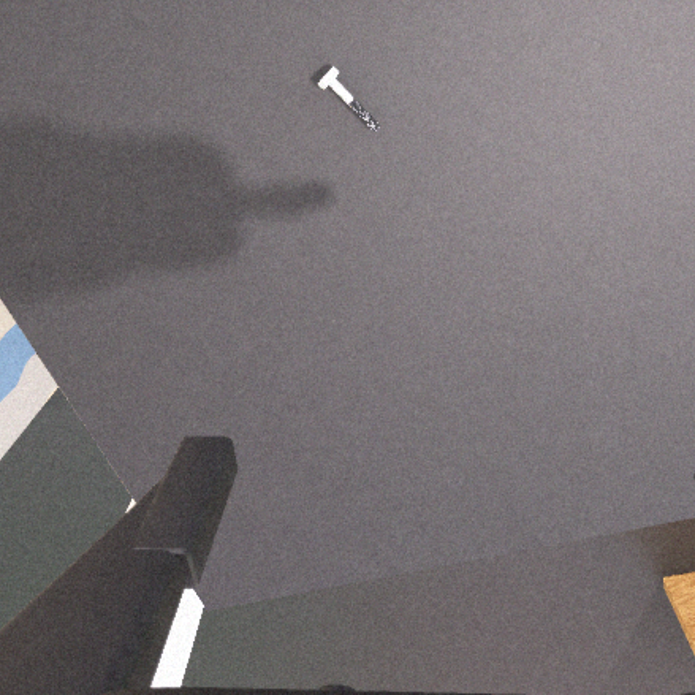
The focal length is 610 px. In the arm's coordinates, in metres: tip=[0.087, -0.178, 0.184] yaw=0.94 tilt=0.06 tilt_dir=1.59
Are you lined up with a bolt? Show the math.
Bolt: pixel (347, 97)
Spot straight below the gripper: (419, 181)
Error right in the picture: about -0.030 m
Error up in the picture: about 0.036 m
Picture right, in the arm's axes = (cos(yaw), sin(yaw)) = (cos(0.94), sin(0.94)) = (0.590, 0.808)
Picture up, in the arm's axes = (-sin(yaw), cos(yaw)) = (-0.808, 0.590)
Move = error right * picture right + error up * picture up = -0.030 * (0.590, 0.808) + 0.036 * (-0.808, 0.590) = (-0.047, -0.003) m
New position = tip + move = (0.087, -0.178) + (-0.047, -0.003) = (0.040, -0.181) m
Distance to move = sqrt((-0.047)^2 + (-0.003)^2) = 0.047 m
Lined up (within 0.02 m)? 0.047 >= 0.02, so no
